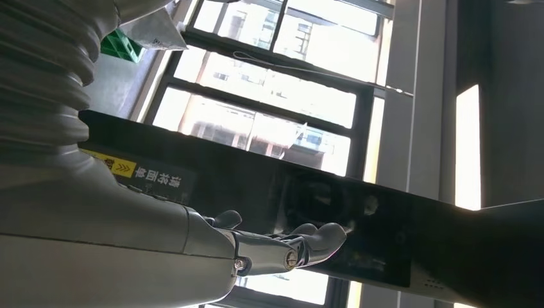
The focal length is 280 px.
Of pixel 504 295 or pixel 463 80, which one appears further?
pixel 463 80

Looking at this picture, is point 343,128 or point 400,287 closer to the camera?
point 400,287

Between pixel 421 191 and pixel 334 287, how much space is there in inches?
53.17

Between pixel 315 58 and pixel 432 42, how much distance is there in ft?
5.121

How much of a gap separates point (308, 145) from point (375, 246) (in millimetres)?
2651

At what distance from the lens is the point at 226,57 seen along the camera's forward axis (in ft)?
10.189

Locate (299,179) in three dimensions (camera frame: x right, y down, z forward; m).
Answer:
(0.042, 0.035, 0.418)

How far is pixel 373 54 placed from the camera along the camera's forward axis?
3.584m

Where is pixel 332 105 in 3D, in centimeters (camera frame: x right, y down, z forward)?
(70.6, -59.9, 321.6)

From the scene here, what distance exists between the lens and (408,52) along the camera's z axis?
137.09 inches

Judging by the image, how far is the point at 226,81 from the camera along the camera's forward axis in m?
3.030

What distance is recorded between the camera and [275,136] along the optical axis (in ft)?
9.843

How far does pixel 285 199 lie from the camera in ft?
1.332

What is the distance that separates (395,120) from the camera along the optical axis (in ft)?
10.365

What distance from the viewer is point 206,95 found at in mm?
2919

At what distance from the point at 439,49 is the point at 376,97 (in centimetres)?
108.5

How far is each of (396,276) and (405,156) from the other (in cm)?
291.7

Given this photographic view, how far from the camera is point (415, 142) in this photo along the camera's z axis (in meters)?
3.071

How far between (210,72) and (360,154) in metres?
1.890

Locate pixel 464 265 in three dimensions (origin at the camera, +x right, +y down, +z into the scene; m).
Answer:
(0.300, 0.169, 0.425)

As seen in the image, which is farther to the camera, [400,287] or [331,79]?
[331,79]
